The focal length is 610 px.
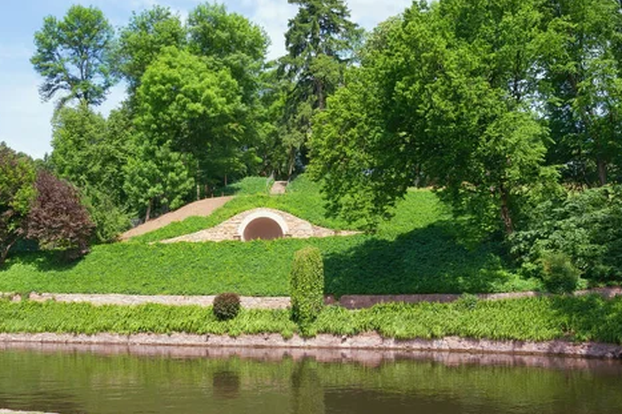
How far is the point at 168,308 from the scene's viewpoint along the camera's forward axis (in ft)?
94.8

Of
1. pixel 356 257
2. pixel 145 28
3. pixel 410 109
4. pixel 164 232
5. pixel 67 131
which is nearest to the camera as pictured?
pixel 410 109

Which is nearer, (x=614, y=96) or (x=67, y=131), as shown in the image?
(x=614, y=96)

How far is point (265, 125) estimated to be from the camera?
53.8 m

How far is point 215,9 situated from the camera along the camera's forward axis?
52.1 metres

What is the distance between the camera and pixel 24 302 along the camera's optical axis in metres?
30.7

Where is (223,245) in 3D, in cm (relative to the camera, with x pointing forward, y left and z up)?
(3418, 494, -216)

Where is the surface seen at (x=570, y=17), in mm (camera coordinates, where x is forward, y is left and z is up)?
(28847, -12235, 8924)

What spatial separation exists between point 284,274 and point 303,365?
1026cm

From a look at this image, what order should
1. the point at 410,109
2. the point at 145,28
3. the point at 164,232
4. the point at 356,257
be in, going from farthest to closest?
1. the point at 145,28
2. the point at 164,232
3. the point at 356,257
4. the point at 410,109

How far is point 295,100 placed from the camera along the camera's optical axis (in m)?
51.6

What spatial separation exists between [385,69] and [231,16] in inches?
1184

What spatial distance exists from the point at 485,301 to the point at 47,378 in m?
16.1

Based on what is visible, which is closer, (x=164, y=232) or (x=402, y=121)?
(x=402, y=121)

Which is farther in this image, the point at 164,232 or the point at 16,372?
the point at 164,232

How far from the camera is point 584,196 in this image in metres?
26.7

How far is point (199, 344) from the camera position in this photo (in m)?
26.6

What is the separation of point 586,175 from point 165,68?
100 feet

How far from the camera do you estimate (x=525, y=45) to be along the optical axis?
25.9 meters

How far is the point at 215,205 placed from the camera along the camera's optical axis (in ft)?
134

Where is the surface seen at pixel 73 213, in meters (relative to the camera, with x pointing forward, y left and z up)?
(34.43, 13.52, -0.38)

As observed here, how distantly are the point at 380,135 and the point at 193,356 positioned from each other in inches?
464

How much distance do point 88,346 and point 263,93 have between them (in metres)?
37.7
